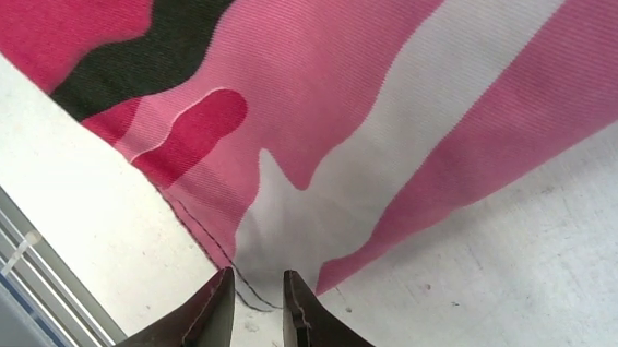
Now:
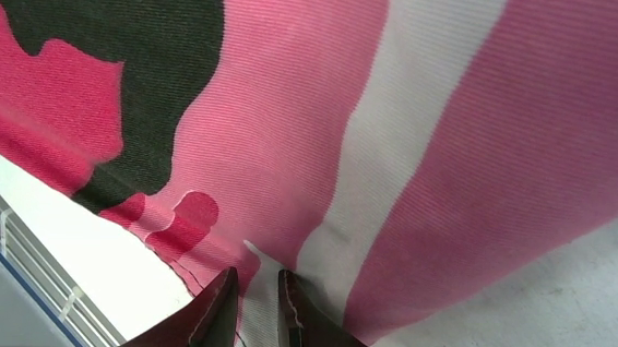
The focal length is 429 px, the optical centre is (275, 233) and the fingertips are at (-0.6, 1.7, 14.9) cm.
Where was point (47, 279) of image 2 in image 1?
out of view
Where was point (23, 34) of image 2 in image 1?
out of view
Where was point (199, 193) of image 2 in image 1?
[229, 91]
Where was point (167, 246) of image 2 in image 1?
[156, 171]
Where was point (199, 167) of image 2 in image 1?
[237, 62]
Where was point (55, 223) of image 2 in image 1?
[16, 154]
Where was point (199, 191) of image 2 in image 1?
[230, 89]
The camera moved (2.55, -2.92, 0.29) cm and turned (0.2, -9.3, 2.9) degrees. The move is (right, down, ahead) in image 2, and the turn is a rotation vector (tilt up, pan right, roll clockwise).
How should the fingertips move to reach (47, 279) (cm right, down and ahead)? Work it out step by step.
In image 1: out of view, so can't triangulate
Depth by eye ≈ 31.1 cm
Right of the camera ≈ -16.7 cm
Down from the camera ≈ 3.4 cm
From the fingertips = (right, down, depth) - fingertips = (-16.7, 3.4, 31.1) - (-0.6, 1.7, 14.9) = (-16.1, 1.7, 16.2) cm
Between the fingers? no
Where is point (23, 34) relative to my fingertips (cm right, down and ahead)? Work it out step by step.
In image 1: out of view, so can't triangulate
Depth by eye ≈ 13.4 cm
Right of the camera ≈ -8.0 cm
Down from the camera ≈ -6.3 cm
From the fingertips = (right, down, depth) - fingertips = (-8.0, -6.3, 13.4) - (-0.6, 1.7, 14.9) = (-7.4, -8.0, -1.5) cm
Between the fingers? no
